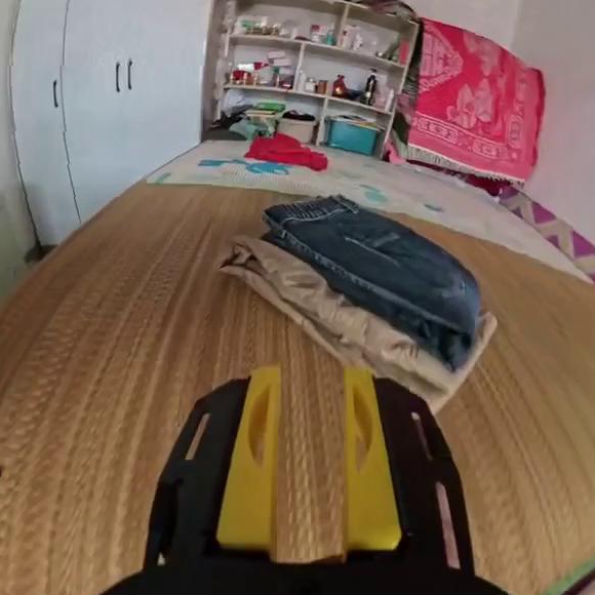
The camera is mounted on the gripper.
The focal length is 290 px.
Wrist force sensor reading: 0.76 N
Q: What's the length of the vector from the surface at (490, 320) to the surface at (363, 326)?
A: 478 millimeters
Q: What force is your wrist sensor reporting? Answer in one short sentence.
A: My wrist force sensor reads 0.76 N.
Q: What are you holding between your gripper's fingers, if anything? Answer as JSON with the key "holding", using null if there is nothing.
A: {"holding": null}
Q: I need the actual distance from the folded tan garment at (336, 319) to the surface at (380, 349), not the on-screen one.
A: 111 millimeters
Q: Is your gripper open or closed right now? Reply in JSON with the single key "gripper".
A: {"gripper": "open"}
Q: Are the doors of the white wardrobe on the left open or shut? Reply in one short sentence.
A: The white wardrobe doors are shut.
